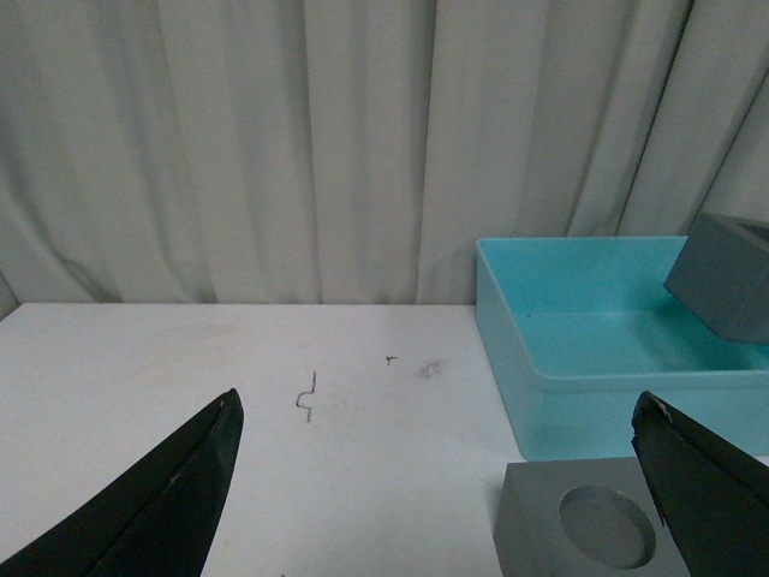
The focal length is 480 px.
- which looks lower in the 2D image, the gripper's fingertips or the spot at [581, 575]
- the spot at [581, 575]
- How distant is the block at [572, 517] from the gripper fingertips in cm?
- 22.6 cm
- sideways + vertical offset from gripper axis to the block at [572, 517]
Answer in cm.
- 10.0 cm right, 17.8 cm down
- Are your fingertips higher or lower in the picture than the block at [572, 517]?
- higher
